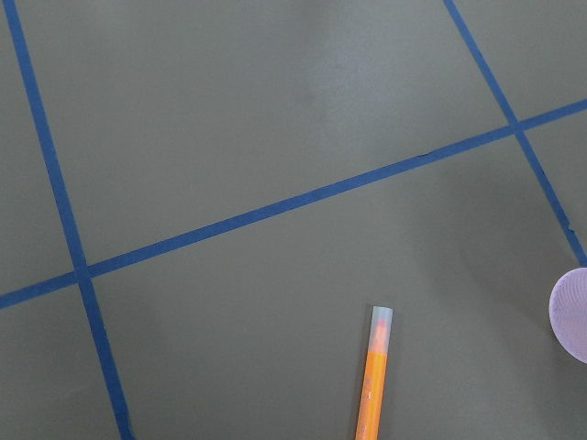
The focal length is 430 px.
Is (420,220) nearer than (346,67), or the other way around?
(420,220)

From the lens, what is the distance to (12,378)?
1.026 feet

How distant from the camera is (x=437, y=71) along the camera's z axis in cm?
40.9

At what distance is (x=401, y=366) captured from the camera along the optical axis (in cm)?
34.3

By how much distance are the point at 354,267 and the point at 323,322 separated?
0.173 ft

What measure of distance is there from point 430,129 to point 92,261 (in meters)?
0.32

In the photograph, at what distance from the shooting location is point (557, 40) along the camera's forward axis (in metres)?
0.43

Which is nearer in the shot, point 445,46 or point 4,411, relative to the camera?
point 4,411

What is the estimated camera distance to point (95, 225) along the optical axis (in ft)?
1.13

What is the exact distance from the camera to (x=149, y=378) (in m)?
0.32

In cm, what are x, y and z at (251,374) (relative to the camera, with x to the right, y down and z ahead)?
(-3.2, 11.9, 33.0)

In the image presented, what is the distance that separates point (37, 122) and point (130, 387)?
23.2 centimetres

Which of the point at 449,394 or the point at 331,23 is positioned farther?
the point at 331,23

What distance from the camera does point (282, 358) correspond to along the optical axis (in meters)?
0.34

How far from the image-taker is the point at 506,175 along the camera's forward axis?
0.39 meters

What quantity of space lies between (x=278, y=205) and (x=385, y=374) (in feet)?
0.53

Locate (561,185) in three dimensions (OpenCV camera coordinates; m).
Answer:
(0.249, -0.034, 0.395)

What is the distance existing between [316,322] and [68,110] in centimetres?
27.6

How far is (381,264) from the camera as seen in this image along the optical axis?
36.1cm

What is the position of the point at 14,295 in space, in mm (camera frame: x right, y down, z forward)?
(-215, 57, 326)

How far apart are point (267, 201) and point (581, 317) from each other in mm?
283
